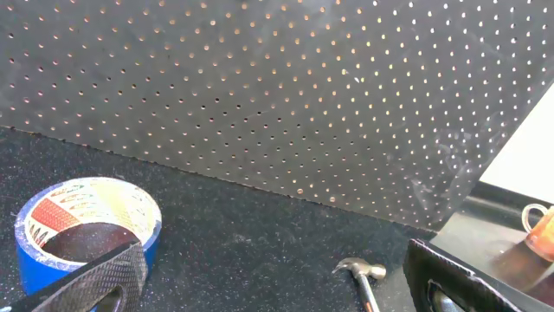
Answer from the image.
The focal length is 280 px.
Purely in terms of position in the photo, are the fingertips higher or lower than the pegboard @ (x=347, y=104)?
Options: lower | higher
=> lower
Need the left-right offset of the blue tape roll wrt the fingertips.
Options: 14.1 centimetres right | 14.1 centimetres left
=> 14.1 centimetres left
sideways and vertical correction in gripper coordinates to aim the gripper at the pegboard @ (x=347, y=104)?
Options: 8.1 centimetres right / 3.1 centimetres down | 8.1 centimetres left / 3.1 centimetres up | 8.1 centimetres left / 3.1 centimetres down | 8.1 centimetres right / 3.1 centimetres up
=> 8.1 centimetres right / 3.1 centimetres down
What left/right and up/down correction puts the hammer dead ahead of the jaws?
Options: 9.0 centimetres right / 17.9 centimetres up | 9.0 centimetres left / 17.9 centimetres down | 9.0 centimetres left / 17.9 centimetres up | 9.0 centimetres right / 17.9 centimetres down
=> 9.0 centimetres right / 17.9 centimetres down
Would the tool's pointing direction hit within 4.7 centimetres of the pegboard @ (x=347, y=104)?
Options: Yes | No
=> No
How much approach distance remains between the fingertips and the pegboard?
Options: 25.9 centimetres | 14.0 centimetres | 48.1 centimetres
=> 25.9 centimetres
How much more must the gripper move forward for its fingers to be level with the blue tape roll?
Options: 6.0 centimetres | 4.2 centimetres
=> 4.2 centimetres
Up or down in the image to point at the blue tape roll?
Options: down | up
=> down
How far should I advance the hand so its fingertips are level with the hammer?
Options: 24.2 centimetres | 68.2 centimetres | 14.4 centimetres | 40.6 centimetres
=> 14.4 centimetres
